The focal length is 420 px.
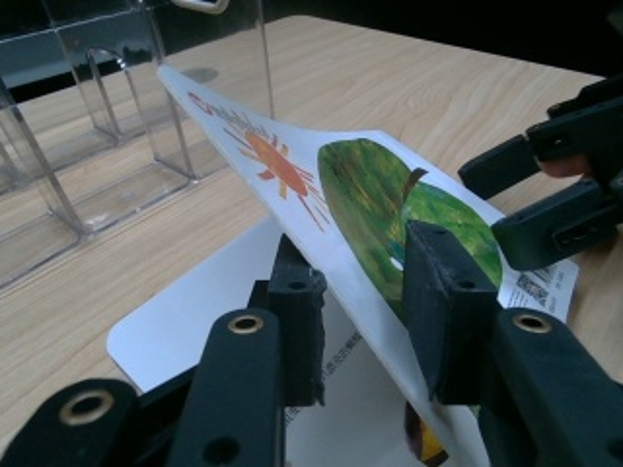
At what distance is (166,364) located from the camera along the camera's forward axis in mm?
185

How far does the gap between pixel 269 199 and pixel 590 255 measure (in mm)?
222

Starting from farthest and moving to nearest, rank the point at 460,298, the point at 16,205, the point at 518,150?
the point at 16,205
the point at 518,150
the point at 460,298

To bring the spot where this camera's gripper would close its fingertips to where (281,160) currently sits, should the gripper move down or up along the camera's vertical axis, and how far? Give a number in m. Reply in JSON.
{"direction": "up", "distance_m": 0.028}

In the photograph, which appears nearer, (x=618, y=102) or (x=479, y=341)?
(x=479, y=341)

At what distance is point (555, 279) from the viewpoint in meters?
0.20

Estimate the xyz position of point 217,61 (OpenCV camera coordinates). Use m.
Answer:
(-0.062, -0.113, 0.277)

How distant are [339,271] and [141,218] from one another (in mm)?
217

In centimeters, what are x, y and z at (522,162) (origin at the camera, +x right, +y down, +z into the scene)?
(11.6, -3.9, 22.8)

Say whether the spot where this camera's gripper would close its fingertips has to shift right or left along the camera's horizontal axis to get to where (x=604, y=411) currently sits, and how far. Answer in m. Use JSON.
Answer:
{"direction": "right", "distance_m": 0.021}

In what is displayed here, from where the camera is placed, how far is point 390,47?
0.51 meters

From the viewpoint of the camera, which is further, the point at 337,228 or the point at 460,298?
the point at 337,228

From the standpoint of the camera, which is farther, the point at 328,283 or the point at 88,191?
the point at 88,191

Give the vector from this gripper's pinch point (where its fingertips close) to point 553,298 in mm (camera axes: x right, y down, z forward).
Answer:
(98, 23, 77)

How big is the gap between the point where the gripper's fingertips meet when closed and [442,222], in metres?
0.08

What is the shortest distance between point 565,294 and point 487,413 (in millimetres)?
157

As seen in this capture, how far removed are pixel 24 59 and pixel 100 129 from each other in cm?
151.1

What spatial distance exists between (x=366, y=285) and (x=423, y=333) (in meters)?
0.02

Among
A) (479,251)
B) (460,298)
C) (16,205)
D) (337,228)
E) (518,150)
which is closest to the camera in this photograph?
(460,298)

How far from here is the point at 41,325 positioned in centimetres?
21.3

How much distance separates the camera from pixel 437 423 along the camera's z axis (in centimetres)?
8.1

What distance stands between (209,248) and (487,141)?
23.2 centimetres

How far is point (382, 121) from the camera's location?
364mm

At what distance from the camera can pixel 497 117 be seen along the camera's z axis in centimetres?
36.2

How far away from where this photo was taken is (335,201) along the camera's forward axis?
129mm

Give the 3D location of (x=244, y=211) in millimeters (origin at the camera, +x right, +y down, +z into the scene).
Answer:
(-44, -15, 278)

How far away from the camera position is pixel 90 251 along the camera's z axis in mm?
253
